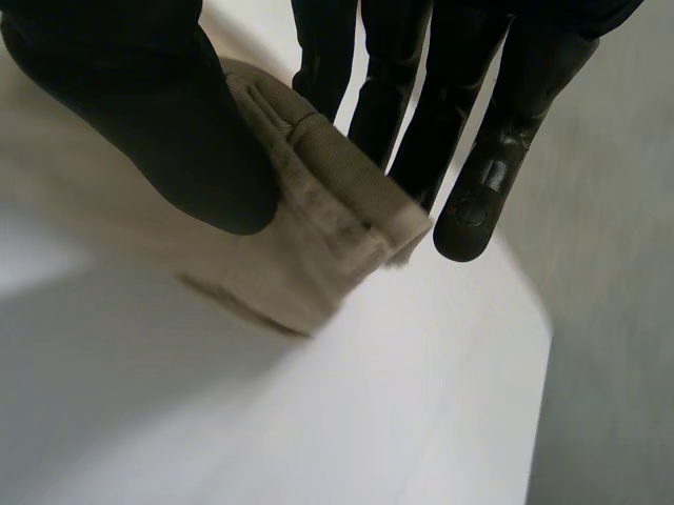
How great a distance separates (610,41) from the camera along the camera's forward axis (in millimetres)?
518

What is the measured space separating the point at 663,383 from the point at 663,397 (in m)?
0.024

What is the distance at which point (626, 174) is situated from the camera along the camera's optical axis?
0.556 metres

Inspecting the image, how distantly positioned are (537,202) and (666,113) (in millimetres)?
183

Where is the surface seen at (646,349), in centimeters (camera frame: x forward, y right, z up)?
(61.4, 46.7, -15.1)

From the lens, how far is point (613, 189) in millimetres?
569

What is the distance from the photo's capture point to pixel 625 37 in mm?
510

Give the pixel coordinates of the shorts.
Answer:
(316, 210)

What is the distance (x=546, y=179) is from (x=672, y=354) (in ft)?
1.025

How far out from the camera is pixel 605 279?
61.0cm

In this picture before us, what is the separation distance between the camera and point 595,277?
2.023 feet

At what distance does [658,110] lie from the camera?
0.517 meters

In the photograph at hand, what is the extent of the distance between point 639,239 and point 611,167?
10.9 cm

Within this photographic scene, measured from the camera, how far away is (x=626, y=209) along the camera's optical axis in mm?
569

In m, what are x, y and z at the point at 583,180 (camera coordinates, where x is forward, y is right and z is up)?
(0.584, 0.355, 0.097)
